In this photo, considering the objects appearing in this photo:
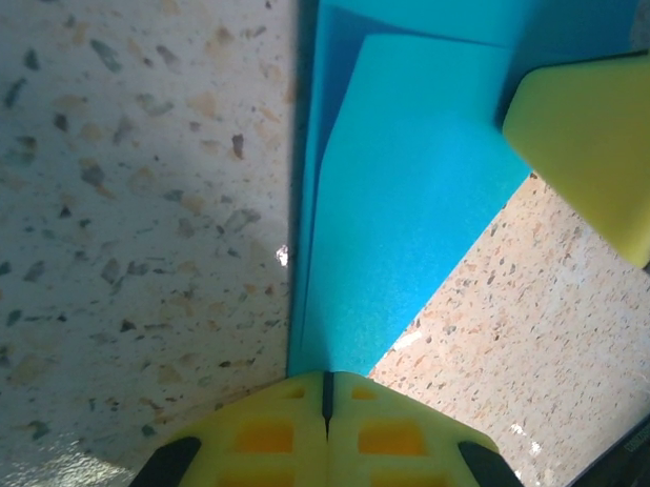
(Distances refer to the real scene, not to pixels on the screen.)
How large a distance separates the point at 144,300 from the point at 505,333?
116 millimetres

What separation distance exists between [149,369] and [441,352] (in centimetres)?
8.1

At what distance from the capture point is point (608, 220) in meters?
0.072

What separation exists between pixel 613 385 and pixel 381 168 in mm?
248

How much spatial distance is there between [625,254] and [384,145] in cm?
4.6

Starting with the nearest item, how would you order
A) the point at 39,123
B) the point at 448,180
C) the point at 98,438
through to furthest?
the point at 39,123
the point at 98,438
the point at 448,180

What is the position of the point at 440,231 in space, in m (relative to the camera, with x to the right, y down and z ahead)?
(0.027, -0.003, 0.095)

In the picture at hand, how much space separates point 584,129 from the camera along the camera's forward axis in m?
0.074

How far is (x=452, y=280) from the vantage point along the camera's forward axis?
10.7cm

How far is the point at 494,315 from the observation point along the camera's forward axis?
12.7cm

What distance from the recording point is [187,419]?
0.252ft

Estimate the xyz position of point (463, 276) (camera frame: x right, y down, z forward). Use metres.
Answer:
(0.037, 0.009, 0.109)

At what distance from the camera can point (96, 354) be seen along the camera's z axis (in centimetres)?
6.2

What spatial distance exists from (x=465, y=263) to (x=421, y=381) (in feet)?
0.122

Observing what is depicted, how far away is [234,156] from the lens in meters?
0.062

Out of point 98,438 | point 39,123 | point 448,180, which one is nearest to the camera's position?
point 39,123

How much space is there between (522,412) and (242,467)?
6.10 inches

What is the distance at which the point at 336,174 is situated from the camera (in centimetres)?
7.3

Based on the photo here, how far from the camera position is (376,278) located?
89 mm

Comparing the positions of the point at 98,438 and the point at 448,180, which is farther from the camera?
the point at 448,180

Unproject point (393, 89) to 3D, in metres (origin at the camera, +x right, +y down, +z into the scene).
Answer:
(0.012, -0.028, 0.073)

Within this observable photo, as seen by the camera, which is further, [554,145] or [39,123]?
[554,145]

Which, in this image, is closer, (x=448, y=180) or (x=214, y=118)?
(x=214, y=118)
